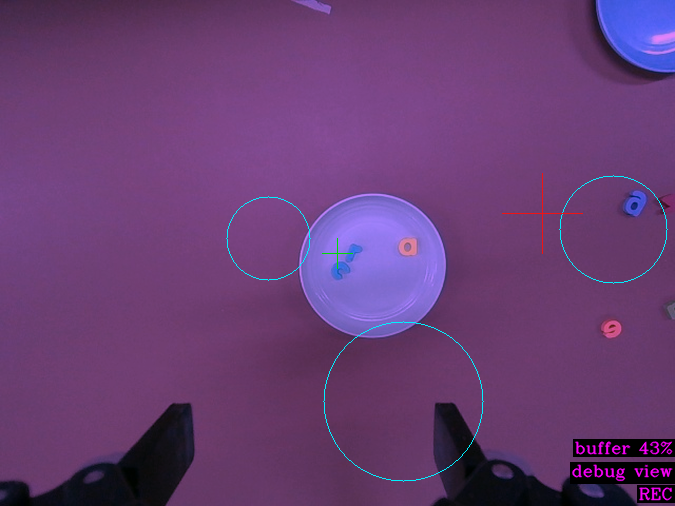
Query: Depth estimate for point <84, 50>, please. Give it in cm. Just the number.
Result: 53.4
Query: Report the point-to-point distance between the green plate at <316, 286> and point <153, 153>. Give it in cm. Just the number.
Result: 28.6
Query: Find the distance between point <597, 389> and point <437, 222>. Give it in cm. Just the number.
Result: 35.1
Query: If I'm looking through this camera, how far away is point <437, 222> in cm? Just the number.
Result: 56.8
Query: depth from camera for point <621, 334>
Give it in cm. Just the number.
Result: 59.1
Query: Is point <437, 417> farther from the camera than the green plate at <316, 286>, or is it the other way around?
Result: green plate at <316, 286>
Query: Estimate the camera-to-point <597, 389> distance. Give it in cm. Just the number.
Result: 60.3
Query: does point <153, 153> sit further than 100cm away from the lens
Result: No.
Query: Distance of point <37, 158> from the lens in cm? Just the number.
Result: 55.3
